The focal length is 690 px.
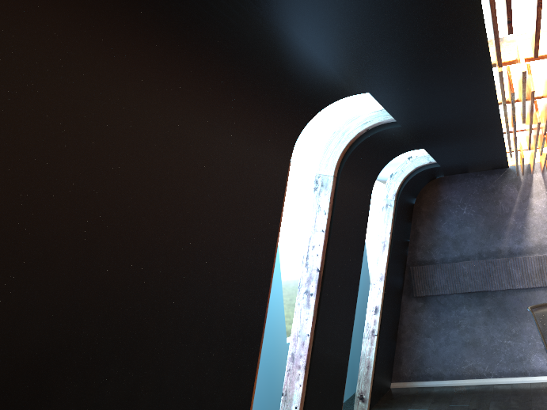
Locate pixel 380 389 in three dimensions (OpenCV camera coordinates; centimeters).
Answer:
(149, 253, 1018)

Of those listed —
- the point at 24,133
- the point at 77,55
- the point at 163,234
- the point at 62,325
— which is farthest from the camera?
the point at 163,234

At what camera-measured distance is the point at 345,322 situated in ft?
24.8

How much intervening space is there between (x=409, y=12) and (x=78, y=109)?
1.71 metres

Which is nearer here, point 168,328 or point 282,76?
point 168,328

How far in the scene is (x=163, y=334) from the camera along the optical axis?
370 centimetres

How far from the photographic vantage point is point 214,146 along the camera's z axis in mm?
3898

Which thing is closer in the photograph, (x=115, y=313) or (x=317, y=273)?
(x=115, y=313)

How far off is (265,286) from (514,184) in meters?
6.75

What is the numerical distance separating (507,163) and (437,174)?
1.06 meters

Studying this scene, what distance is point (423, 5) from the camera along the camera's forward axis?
10.9ft

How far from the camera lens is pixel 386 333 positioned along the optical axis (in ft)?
33.1

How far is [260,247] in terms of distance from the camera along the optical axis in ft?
15.9

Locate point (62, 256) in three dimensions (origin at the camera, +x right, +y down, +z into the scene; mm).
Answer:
(-821, 195, 2779)

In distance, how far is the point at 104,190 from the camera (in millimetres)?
2962

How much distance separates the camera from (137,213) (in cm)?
325

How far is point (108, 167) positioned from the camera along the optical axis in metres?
2.96

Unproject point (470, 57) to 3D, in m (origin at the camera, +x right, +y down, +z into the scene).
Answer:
(1.25, -0.92, 4.28)

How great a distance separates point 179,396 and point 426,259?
24.8 feet

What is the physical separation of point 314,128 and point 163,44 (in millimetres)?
5824

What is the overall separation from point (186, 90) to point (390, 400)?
7731 millimetres

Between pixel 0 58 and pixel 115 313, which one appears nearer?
pixel 0 58

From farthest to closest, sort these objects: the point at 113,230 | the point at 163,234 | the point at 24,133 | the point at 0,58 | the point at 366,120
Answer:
the point at 366,120
the point at 163,234
the point at 113,230
the point at 24,133
the point at 0,58
